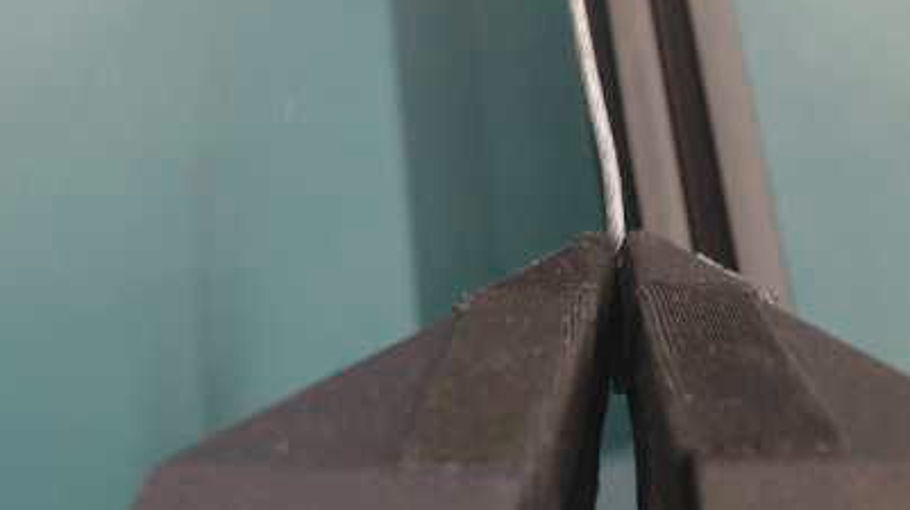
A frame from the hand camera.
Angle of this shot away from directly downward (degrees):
24
